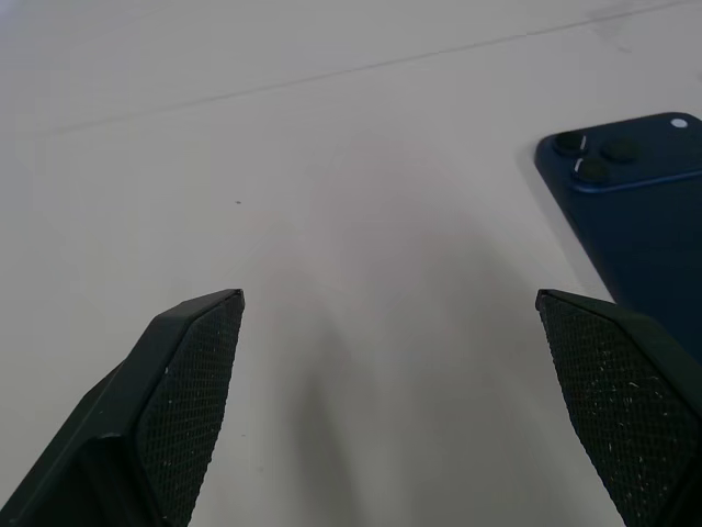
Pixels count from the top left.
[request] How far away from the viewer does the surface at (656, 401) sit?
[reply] 64 mm
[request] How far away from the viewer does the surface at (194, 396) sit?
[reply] 73 mm
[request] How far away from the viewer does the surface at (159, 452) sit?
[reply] 61 mm
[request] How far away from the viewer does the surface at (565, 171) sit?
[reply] 188 mm
